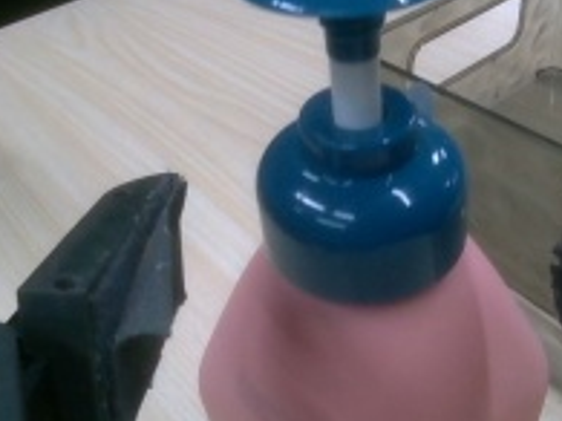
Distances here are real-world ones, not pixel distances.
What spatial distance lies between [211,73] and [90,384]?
1.125 feet

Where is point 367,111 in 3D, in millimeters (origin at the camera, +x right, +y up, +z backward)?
(14, 16, -97)

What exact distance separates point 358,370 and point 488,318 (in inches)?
1.14

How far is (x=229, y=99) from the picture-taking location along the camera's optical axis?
1.216 ft

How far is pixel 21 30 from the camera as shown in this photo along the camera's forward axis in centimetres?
47.6

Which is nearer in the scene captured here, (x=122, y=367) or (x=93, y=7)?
(x=122, y=367)

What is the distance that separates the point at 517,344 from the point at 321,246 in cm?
5.6

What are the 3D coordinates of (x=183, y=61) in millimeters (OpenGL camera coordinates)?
(-64, 98, -411)

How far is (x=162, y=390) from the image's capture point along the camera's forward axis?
0.766 feet

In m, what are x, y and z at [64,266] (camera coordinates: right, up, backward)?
(-0.024, -0.006, -0.072)

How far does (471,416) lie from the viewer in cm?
12.1

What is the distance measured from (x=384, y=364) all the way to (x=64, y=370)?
0.195 feet

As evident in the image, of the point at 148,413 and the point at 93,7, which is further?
the point at 93,7

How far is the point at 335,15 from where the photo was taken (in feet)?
0.242

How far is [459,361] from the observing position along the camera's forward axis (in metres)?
0.116

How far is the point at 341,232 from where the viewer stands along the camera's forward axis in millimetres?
100

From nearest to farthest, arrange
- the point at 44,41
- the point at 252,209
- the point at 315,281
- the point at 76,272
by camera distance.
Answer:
the point at 76,272
the point at 315,281
the point at 252,209
the point at 44,41

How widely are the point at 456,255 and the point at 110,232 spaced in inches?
2.38

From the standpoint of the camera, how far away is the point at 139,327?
8.3cm

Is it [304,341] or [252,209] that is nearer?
[304,341]

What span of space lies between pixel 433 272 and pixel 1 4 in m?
1.067

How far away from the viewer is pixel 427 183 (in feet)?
0.329

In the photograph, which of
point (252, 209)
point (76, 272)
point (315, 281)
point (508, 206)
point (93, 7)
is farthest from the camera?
point (93, 7)
